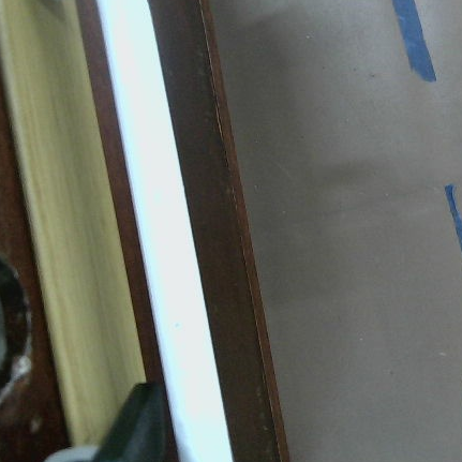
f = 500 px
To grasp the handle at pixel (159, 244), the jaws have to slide left.
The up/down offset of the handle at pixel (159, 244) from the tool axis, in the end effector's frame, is 2in up.
